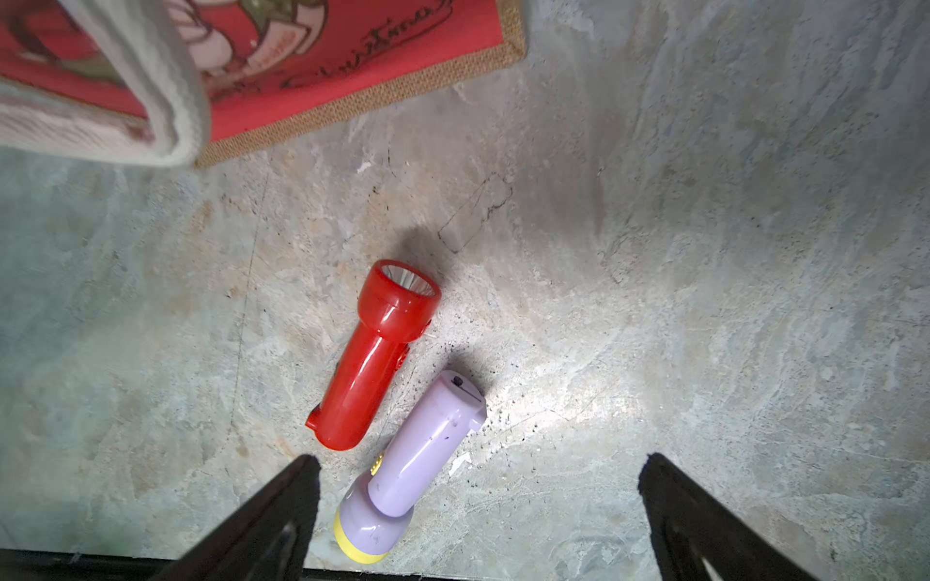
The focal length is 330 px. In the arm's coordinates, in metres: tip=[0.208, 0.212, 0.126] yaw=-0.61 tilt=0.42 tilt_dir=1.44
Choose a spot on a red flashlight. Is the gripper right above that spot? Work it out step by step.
Red flashlight: pixel (375, 358)
Where the gripper would land: (512, 351)
Offset right in the image ≈ -0.078 m
Offset up in the image ≈ 0.002 m
Image right, in the arm's axes = (cos(yaw), sin(yaw)) = (cos(-0.61), sin(-0.61)) = (0.820, -0.573)
Image up, in the arm's axes = (-sin(yaw), cos(yaw)) = (0.573, 0.820)
Move = offset right × image right + offset up × image up = -0.078 × (0.820, -0.573) + 0.002 × (0.573, 0.820) = (-0.063, 0.046) m
New position = tip + move = (0.208, 0.212) + (-0.063, 0.046) = (0.145, 0.258) m
Distance to move = √((-0.063)² + 0.046²) = 0.078 m
Lined up (within 0.02 m)? 0.078 ≥ 0.02, so no
